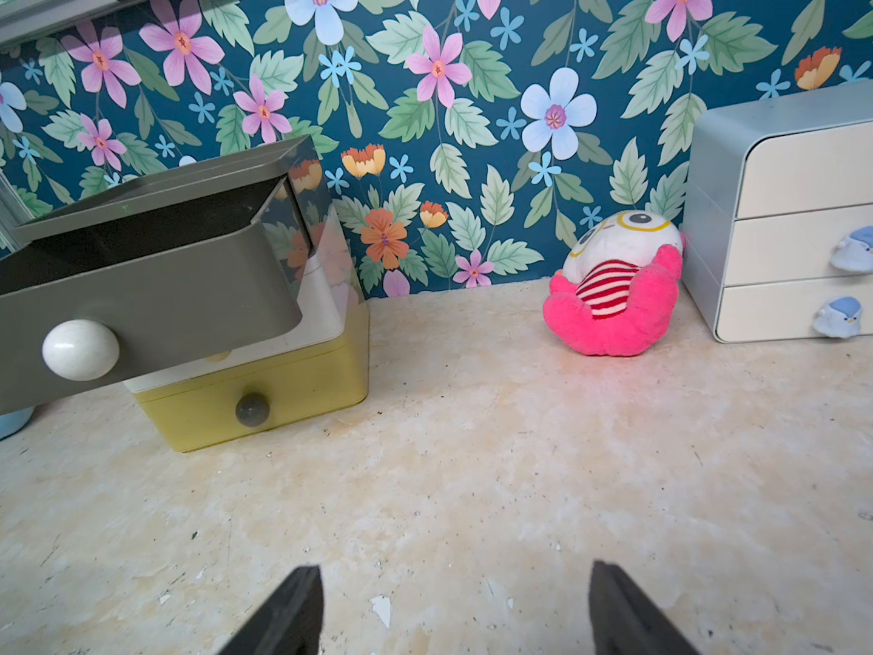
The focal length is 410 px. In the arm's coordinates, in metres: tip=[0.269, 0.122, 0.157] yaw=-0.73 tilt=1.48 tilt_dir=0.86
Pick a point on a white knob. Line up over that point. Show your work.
White knob: at (79, 347)
Where the gripper would land: below the picture
Gap right in the picture ≈ -0.180 m
Gap up in the picture ≈ 0.117 m
Picture right, in the arm's axes = (cos(yaw), sin(yaw)) = (cos(-0.73), sin(-0.73)) = (0.745, -0.667)
Picture up, in the arm's axes = (-sin(yaw), cos(yaw)) = (0.667, 0.745)
Move = gap right × picture right + gap up × picture up = -0.180 × (0.745, -0.667) + 0.117 × (0.667, 0.745) = (-0.056, 0.207) m
New position = tip + move = (0.269, 0.122) + (-0.056, 0.207) = (0.213, 0.329) m
Distance to move = √((-0.056)² + 0.207²) = 0.214 m
Lined up before moving (within 0.02 m)? 0.214 ≥ 0.02, so no
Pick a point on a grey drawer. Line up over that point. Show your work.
Grey drawer: at (164, 259)
Where the gripper would land: below the picture
Gap right in the picture ≈ -0.134 m
Gap up in the picture ≈ 0.143 m
Picture right, in the arm's axes = (cos(yaw), sin(yaw)) = (cos(-0.73), sin(-0.73)) = (0.745, -0.667)
Picture up, in the arm's axes = (-sin(yaw), cos(yaw)) = (0.667, 0.745)
Move = gap right × picture right + gap up × picture up = -0.134 × (0.745, -0.667) + 0.143 × (0.667, 0.745) = (-0.004, 0.196) m
New position = tip + move = (0.269, 0.122) + (-0.004, 0.196) = (0.265, 0.318) m
Distance to move = √((-0.004)² + 0.196²) = 0.196 m
Lined up before moving (within 0.02 m)? 0.196 ≥ 0.02, so no
